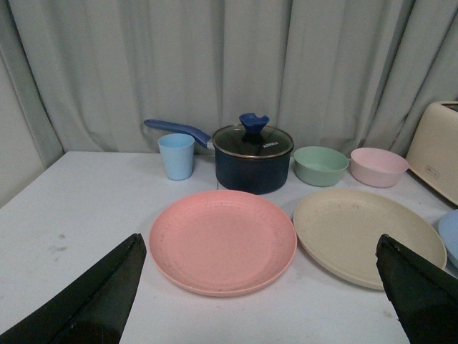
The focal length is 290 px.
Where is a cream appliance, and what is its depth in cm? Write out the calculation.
Position in the image: (431, 157)
Edge pixels: (431, 103), (431, 186)
Apparent size = 186 - 103 = 83 px
True size ~ 18.2 cm
Depth = focal length * true size / apparent size = 290 * 18.2 / 83 = 63.6 cm
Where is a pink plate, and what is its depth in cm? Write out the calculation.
Position in the image: (222, 243)
Edge pixels: (149, 243), (296, 243)
Apparent size = 296 - 149 = 147 px
True size ~ 22.2 cm
Depth = focal length * true size / apparent size = 290 * 22.2 / 147 = 43.8 cm
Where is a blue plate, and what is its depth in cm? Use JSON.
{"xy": [449, 221], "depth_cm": 49.7}
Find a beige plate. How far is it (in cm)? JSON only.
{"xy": [340, 223], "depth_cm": 50.2}
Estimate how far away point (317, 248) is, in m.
0.45
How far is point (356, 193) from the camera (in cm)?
55.4
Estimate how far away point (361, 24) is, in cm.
54.7
